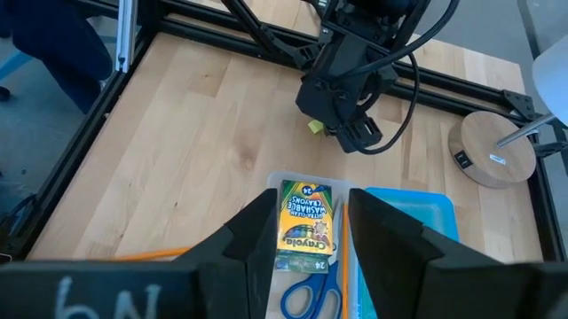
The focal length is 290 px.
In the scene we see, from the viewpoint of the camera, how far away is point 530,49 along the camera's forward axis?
2081mm

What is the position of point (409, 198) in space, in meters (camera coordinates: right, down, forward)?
(0.190, 0.061, 0.428)

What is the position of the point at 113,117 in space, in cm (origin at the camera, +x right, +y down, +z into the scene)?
(-26.5, -6.4, 44.1)

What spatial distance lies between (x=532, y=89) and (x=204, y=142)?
69.8cm

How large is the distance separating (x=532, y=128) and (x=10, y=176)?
1653 mm

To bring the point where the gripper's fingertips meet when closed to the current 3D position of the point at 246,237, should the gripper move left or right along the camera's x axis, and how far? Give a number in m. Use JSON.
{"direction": "left", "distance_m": 0.020}

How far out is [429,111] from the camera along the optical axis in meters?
0.548

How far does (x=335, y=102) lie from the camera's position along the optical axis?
0.290m

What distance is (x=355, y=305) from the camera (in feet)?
1.191

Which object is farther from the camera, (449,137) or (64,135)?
(64,135)

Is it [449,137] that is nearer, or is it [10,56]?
[449,137]

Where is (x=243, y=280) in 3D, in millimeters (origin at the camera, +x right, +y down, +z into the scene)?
(-8, 26, 60)

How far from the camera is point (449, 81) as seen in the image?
0.559 m

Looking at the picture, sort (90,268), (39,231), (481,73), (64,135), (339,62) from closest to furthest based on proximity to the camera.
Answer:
(90,268)
(339,62)
(39,231)
(481,73)
(64,135)

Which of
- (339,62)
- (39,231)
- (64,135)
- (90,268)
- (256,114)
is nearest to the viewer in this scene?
(90,268)

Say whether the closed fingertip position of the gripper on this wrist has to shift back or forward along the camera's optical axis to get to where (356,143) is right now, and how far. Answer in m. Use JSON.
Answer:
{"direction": "forward", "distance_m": 0.251}

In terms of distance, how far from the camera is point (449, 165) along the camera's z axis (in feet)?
1.645

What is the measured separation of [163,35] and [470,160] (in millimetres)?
590

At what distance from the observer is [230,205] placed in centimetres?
41.0

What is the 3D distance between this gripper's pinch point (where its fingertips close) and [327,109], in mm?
205

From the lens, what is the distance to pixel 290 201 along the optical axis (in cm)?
38.8

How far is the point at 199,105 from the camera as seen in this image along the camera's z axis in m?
0.474

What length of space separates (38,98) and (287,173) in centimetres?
147.8

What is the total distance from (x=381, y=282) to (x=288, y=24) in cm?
60.1

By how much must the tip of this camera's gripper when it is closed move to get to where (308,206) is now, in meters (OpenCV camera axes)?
(0.023, 0.047, 0.279)

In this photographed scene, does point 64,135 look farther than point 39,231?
Yes

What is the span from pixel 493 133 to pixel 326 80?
405mm
